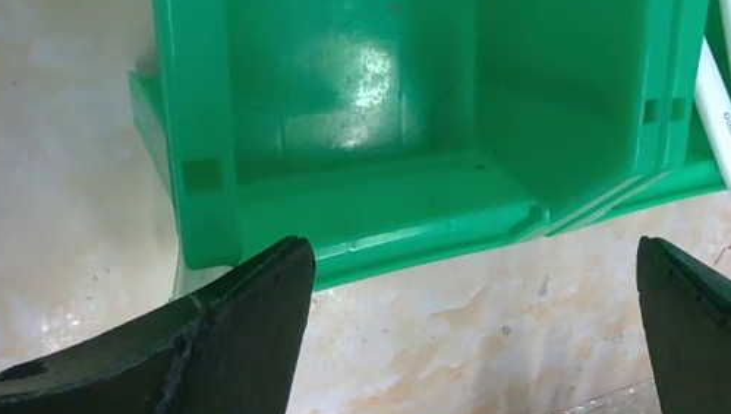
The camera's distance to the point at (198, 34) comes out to 126 mm.
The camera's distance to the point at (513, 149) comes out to 207 mm.
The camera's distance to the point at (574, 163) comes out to 180 mm.
